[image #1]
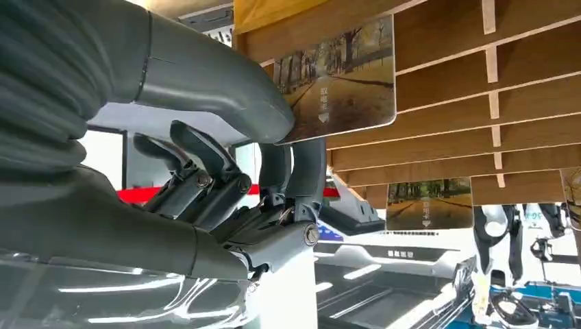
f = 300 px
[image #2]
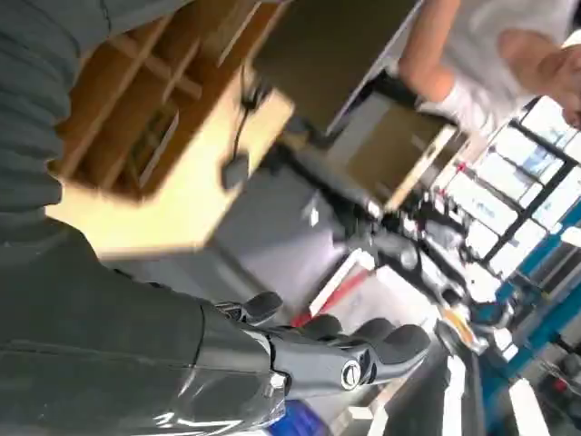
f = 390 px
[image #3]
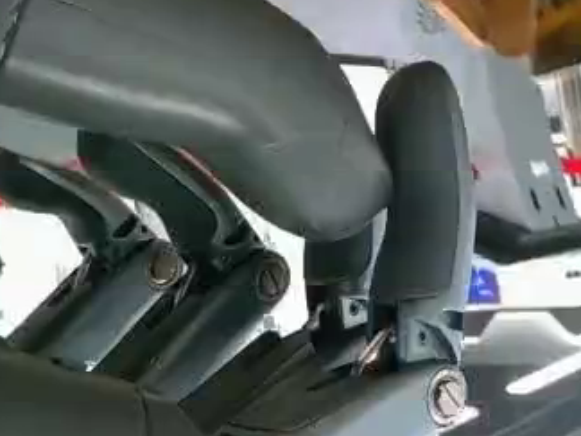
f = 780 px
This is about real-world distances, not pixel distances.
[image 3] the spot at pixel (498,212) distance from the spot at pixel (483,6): 1.3 metres
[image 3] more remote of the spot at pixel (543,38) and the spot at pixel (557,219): The spot at pixel (557,219)
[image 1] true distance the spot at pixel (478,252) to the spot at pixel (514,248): 0.2 metres
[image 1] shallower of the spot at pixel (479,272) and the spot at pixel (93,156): The spot at pixel (479,272)
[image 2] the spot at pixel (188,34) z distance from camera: 0.3 metres
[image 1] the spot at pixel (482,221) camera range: 1.7 metres
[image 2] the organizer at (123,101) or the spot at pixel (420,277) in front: The organizer at (123,101)
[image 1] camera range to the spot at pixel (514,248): 1.7 metres
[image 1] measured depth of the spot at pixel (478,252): 1.8 metres
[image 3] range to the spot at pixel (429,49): 1.6 metres
